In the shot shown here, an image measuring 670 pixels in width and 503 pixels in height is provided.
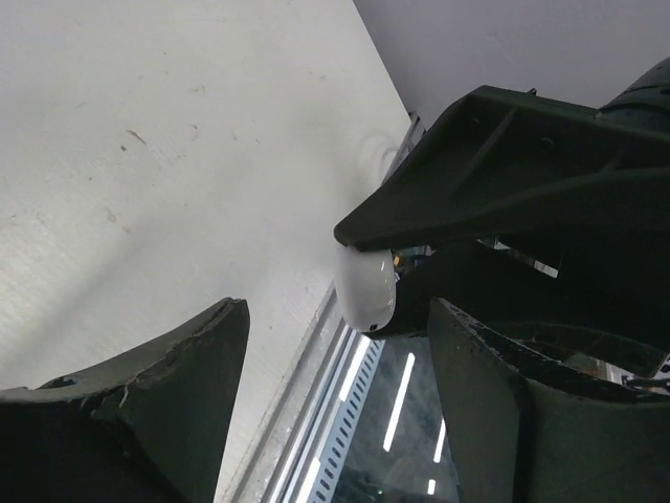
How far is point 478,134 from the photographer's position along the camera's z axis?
165 mm

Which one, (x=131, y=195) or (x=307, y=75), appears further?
(x=307, y=75)

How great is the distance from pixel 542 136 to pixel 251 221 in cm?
28.1

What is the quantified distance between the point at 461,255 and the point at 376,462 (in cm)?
36.4

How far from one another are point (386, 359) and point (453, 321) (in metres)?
0.434

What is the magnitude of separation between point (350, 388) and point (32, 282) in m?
0.323

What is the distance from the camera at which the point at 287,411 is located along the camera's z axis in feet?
1.239

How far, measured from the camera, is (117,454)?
6.4cm

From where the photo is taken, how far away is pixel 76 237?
0.259 m

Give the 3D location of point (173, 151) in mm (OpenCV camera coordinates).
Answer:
(-130, -83, 328)

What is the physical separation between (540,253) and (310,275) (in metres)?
0.275

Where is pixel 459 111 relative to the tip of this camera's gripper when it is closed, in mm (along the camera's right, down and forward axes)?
(49, -75, 12)

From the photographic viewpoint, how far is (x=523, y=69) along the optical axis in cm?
66.3

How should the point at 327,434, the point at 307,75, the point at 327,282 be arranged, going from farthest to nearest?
the point at 307,75 → the point at 327,282 → the point at 327,434

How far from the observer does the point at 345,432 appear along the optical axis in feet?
1.441

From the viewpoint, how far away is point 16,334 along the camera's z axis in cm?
22.6

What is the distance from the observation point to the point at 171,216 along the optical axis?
12.44 inches

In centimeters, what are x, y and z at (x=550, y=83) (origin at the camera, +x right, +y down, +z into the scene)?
(35.0, -28.0, 66.2)

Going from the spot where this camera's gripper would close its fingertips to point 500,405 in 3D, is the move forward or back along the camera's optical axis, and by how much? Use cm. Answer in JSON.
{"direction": "back", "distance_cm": 7.1}

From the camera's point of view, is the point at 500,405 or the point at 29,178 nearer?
the point at 500,405

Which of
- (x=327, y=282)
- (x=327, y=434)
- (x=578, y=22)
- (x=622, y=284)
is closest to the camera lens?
(x=622, y=284)

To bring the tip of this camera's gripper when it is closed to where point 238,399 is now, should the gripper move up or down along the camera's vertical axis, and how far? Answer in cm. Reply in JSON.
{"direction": "down", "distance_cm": 10.0}

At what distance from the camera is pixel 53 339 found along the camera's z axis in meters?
0.239

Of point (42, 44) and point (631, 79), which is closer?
point (42, 44)

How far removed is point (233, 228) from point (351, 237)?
0.242 m

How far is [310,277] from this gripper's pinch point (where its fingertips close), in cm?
28.9

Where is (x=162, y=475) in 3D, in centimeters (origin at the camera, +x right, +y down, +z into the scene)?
(-3.3, 4.3, 7.9)
